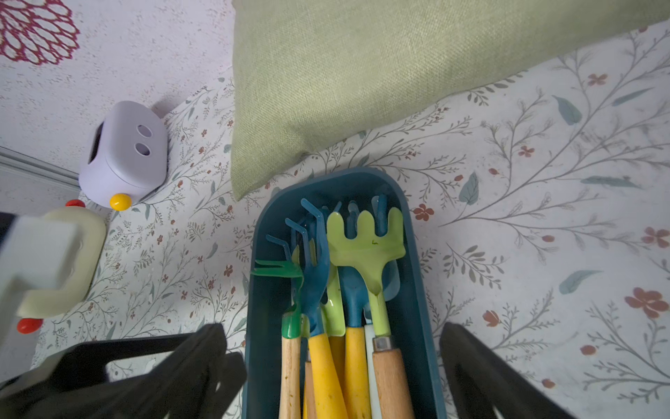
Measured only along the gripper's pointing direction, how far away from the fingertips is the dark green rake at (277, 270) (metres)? about 0.121 m
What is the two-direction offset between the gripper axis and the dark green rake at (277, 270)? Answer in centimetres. left by 5.7 cm / down by 7.2 cm
